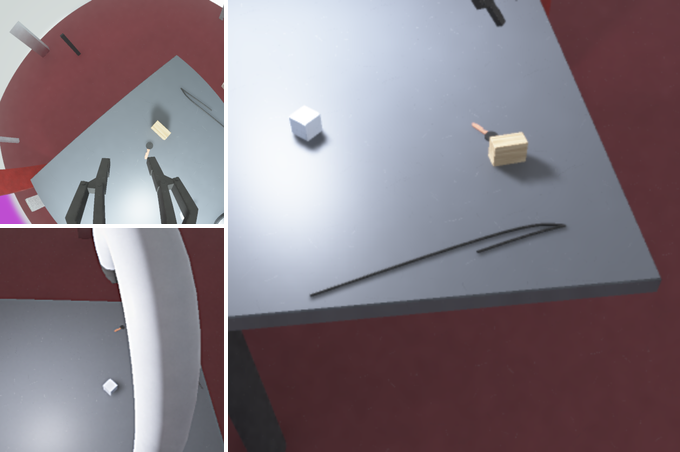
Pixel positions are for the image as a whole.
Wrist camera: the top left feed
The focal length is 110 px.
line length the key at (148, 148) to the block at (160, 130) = 2.7 inches
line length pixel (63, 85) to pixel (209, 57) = 94.4 inches
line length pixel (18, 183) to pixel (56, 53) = 99.3 inches
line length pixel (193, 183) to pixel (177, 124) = 8.2 inches
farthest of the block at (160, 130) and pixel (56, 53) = Pixel (56, 53)
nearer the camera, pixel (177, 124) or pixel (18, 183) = Pixel (177, 124)
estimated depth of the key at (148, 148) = 11.9 inches
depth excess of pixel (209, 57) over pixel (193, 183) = 32.2 inches
